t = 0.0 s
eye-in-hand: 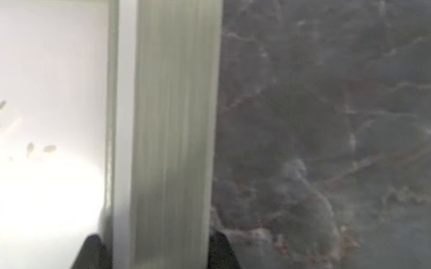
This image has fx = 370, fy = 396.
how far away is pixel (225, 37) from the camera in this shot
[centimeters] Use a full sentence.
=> Pixel (225, 37) sits 9.3 cm from the camera.
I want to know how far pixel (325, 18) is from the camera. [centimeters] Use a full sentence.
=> The camera's distance to pixel (325, 18) comes out to 9.2 cm.
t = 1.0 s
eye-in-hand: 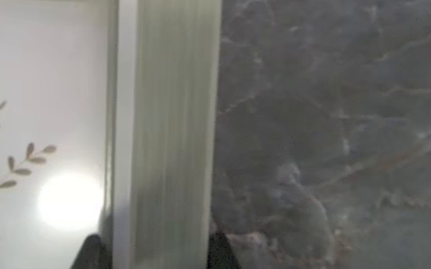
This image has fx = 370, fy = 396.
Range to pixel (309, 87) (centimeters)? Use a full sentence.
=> Pixel (309, 87) sits 9.7 cm from the camera.
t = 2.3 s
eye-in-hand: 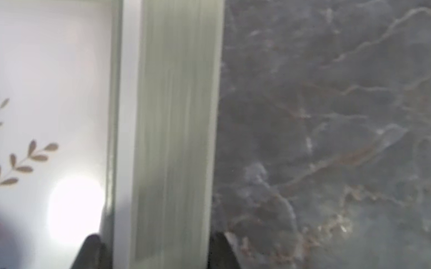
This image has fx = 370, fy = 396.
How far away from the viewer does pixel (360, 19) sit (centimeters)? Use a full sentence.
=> From the viewpoint of this photo, pixel (360, 19) is 9.5 cm away.
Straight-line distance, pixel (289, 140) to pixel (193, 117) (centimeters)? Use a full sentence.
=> The distance from pixel (289, 140) to pixel (193, 117) is 3.0 cm.
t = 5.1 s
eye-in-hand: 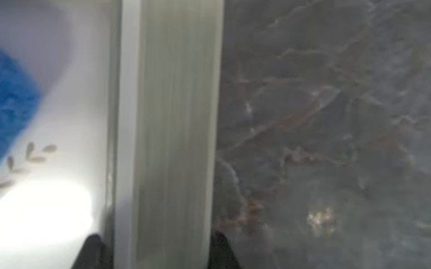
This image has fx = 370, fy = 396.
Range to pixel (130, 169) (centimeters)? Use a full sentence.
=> Measured from the camera, pixel (130, 169) is 8.7 cm away.
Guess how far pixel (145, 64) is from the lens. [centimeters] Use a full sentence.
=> Seen from the camera, pixel (145, 64) lies at a depth of 8.2 cm.
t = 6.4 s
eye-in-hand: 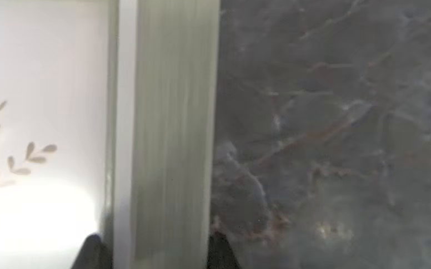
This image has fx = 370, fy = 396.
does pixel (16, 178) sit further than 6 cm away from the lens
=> Yes
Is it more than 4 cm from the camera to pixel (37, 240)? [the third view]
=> Yes
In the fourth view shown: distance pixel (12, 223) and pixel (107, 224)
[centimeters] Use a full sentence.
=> The distance separating pixel (12, 223) and pixel (107, 224) is roughly 2.6 cm.
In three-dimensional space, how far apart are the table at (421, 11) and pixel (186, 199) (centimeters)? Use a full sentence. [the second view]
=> Measured in 3D, the distance from the table at (421, 11) to pixel (186, 199) is 6.7 cm.
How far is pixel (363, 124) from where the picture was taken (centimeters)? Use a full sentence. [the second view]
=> The depth of pixel (363, 124) is 10.0 cm.
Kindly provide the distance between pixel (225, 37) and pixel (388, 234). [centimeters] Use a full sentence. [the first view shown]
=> From pixel (225, 37) to pixel (388, 234) it is 6.0 cm.
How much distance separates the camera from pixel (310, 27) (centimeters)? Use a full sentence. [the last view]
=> In camera coordinates, pixel (310, 27) has a depth of 9.6 cm.
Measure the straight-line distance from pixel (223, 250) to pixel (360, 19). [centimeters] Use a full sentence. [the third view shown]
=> The segment joining pixel (223, 250) and pixel (360, 19) has a length of 6.1 cm.
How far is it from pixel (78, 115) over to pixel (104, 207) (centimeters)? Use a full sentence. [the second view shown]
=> distance from pixel (78, 115) to pixel (104, 207) is roughly 2.2 cm
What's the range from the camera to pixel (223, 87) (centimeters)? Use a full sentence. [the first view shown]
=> The range from the camera to pixel (223, 87) is 9.6 cm.
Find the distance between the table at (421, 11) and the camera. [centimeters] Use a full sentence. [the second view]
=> The picture puts the table at (421, 11) at a depth of 9.2 cm.
